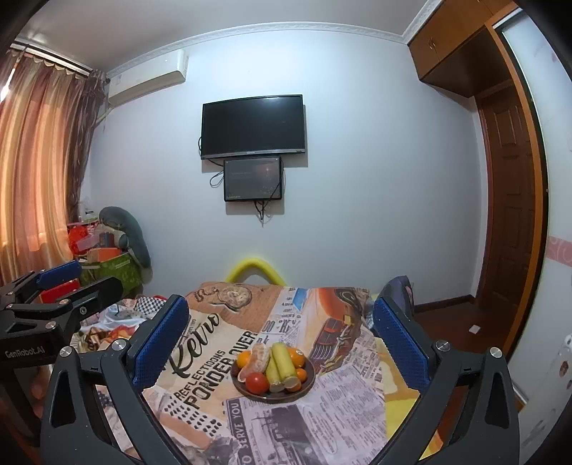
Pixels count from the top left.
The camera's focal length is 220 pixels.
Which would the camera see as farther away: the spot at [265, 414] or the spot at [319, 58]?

the spot at [319, 58]

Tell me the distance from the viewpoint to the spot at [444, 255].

5.0 ft

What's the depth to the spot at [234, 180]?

4.7 ft

